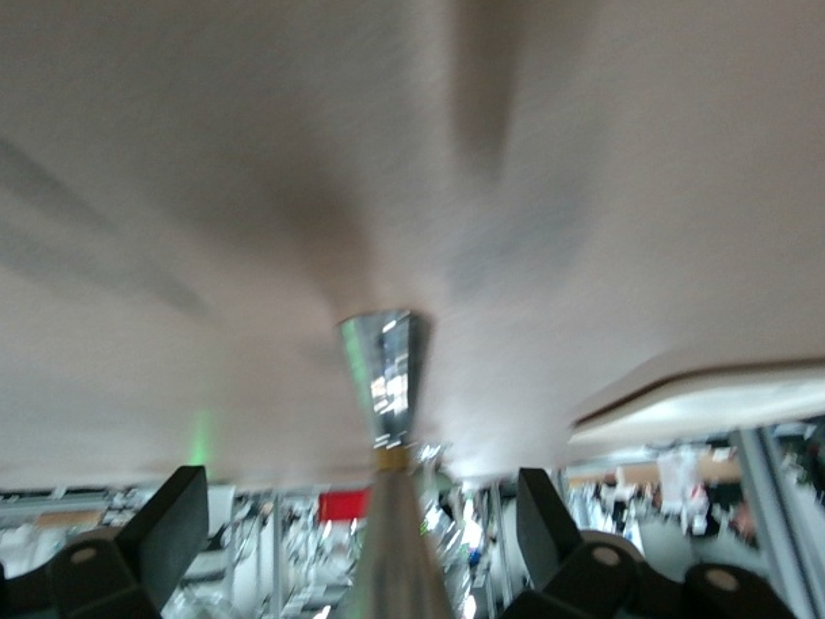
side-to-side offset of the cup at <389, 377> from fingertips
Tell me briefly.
Close to 0.8cm to the right.
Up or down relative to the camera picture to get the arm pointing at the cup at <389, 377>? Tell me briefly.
I'd say up.
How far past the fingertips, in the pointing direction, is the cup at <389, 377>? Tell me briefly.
Roughly 4.2cm.
